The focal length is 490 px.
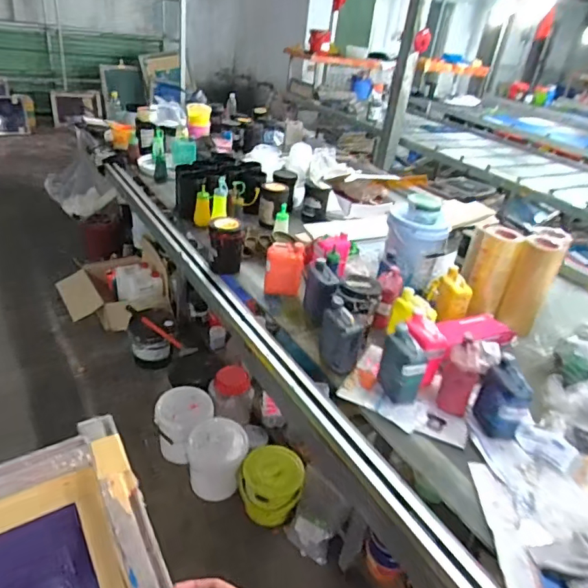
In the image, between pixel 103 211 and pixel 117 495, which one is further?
pixel 103 211

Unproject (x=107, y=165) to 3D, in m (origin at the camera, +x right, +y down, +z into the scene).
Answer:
(-0.809, -0.559, 2.119)

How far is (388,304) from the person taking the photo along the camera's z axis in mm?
1300

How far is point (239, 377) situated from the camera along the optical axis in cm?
183.6

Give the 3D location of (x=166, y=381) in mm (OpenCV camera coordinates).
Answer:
(-544, 370, 2074)

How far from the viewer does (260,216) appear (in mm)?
1799

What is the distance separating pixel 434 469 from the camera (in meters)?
0.958

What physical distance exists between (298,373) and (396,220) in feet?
2.019

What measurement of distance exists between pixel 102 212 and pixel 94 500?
237.8cm

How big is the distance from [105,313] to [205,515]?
3.760 ft

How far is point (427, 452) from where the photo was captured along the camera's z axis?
1.014 m

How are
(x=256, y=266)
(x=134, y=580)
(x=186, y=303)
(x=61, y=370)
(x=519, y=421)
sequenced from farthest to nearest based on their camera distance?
(x=186, y=303)
(x=61, y=370)
(x=256, y=266)
(x=519, y=421)
(x=134, y=580)

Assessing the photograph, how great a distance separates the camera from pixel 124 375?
2248 millimetres

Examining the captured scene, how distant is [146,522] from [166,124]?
2.105 m

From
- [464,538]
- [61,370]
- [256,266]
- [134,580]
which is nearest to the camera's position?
[134,580]

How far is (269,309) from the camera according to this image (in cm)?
141.8

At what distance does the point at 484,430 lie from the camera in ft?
3.493

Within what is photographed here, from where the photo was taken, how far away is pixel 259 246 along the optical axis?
1.638m

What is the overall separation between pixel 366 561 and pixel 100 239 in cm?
215.9

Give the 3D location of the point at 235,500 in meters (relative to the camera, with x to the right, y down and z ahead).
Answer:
(-0.200, 0.705, 1.661)

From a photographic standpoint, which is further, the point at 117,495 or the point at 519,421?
the point at 519,421

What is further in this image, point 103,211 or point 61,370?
point 103,211

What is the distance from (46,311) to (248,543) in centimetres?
153.3
